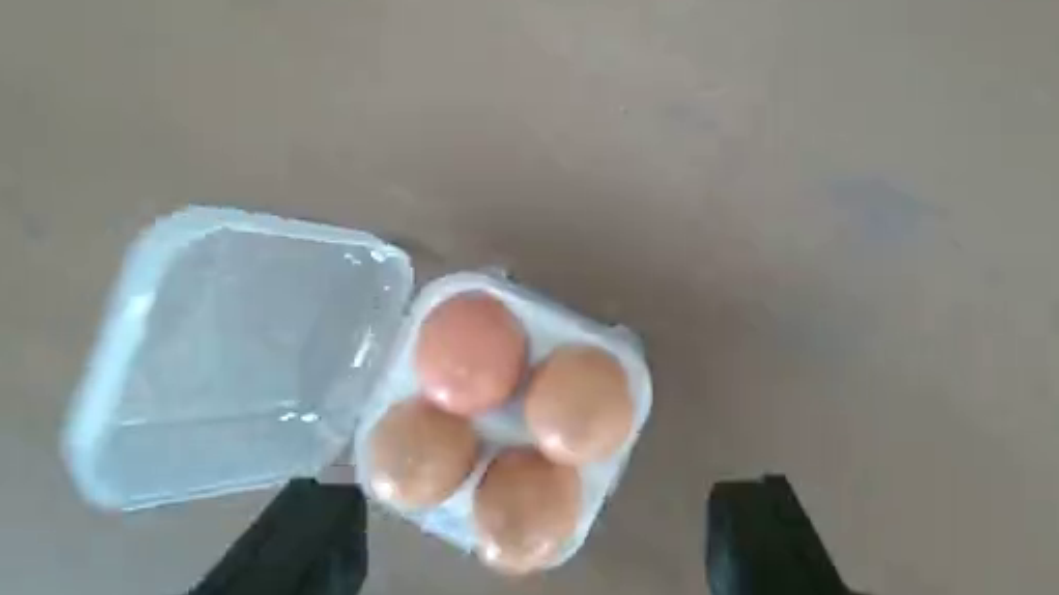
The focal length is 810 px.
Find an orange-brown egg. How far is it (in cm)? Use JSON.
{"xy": [529, 494], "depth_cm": 30.5}
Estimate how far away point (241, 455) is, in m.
0.295
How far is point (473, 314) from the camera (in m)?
0.300
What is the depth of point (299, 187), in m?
0.346
